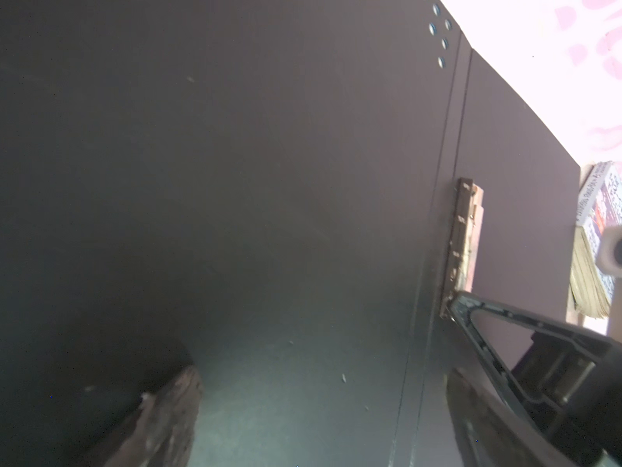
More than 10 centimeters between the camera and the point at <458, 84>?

yes

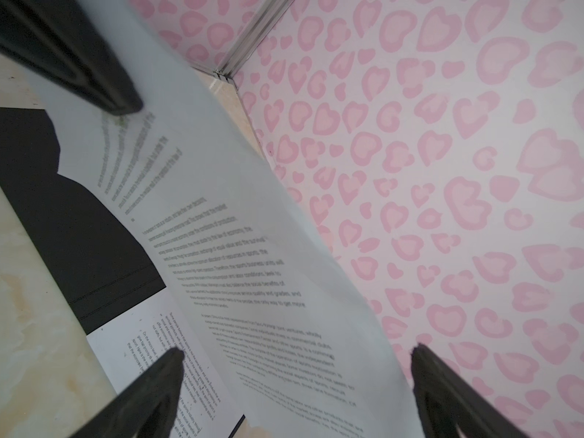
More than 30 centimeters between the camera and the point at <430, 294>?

yes

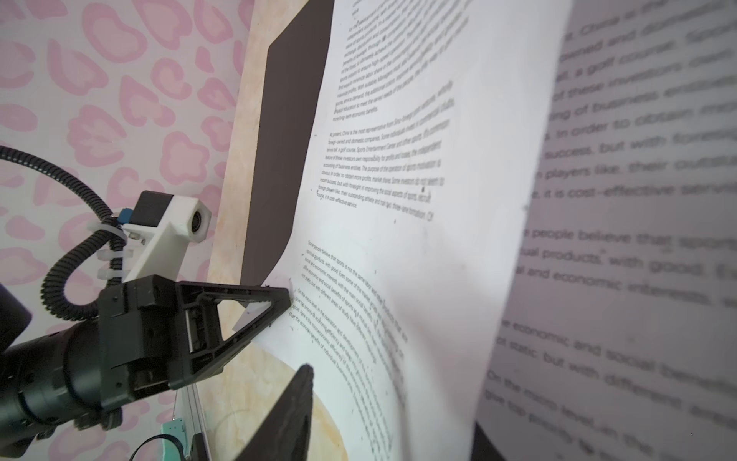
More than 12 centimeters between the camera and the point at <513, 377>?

no

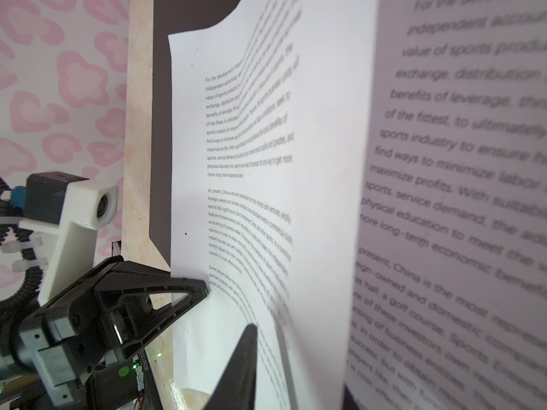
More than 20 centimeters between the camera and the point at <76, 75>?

yes

